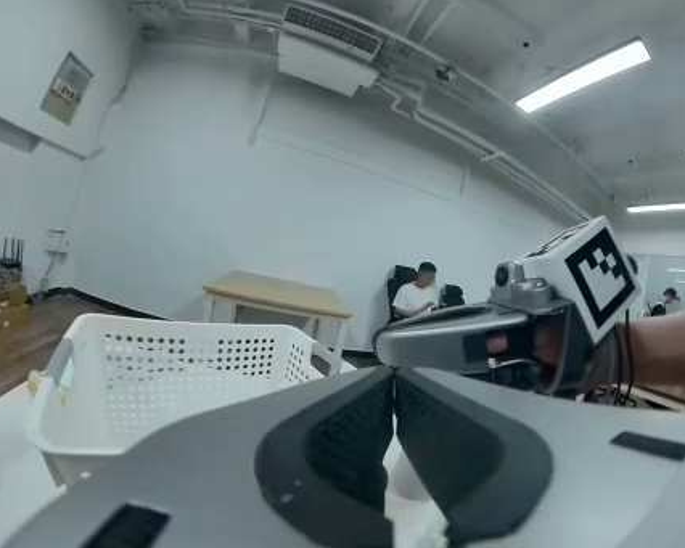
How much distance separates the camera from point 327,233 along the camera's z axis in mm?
2604

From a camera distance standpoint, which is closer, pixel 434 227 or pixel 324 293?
pixel 324 293

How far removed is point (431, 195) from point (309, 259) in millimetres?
1682

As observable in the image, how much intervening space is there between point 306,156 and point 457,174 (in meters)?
1.963

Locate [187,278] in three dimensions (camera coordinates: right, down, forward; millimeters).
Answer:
(-1607, 72, 2383)

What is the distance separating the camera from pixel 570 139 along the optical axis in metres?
2.343

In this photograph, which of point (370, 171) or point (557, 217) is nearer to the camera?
point (370, 171)

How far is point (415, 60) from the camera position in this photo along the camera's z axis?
6.614ft

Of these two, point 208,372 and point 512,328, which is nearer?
point 512,328

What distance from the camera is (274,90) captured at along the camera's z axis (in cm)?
226.6

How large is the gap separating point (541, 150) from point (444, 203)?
207.9cm

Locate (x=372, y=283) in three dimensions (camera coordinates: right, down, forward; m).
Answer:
(0.339, 0.114, 2.777)

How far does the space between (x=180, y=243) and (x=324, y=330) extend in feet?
5.768

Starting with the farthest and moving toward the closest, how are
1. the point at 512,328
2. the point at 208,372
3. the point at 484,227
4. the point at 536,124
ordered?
the point at 484,227 > the point at 536,124 > the point at 208,372 > the point at 512,328

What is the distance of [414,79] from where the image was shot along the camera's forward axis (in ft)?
6.571

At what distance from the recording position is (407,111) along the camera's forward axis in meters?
2.373

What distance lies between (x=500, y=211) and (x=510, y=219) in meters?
0.247

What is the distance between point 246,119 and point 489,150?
2.842m

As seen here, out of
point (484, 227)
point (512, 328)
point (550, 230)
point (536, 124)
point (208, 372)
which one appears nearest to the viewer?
point (512, 328)

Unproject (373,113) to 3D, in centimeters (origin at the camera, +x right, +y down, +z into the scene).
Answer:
(31.9, -190.9, 250.4)

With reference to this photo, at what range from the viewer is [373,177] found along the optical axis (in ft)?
8.578

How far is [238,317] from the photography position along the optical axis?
2514 millimetres

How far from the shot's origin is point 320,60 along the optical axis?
180.0 centimetres
